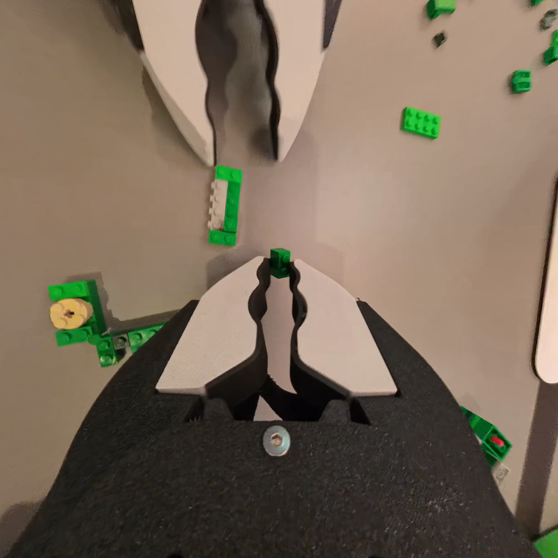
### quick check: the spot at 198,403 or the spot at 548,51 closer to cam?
the spot at 198,403

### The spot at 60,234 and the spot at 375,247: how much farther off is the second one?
5.2 centimetres

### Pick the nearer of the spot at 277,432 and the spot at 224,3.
the spot at 277,432

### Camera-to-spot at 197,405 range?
6.1 centimetres

